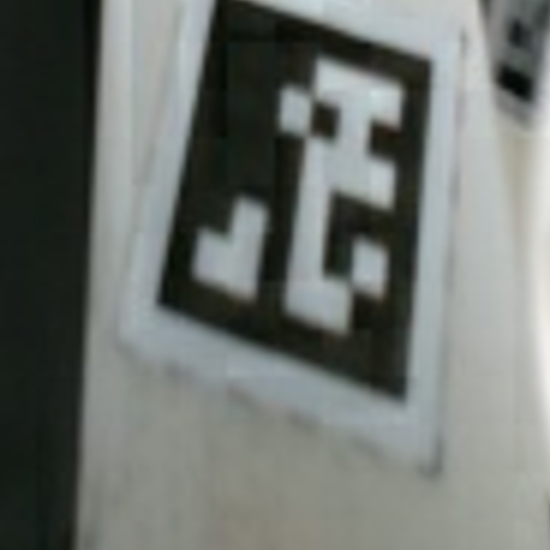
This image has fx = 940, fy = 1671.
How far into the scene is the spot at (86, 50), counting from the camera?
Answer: 17.6 centimetres.
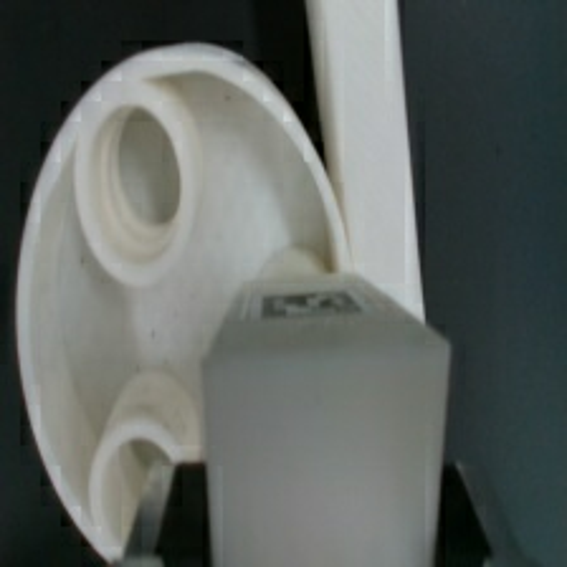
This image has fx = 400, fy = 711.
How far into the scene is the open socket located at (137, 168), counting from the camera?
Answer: 13.2 centimetres.
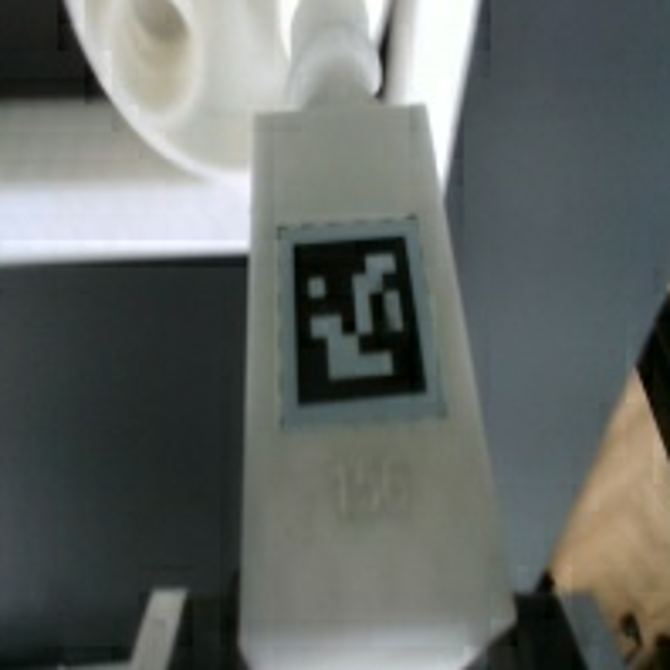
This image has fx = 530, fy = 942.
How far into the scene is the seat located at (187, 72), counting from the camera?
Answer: 17.9 centimetres.
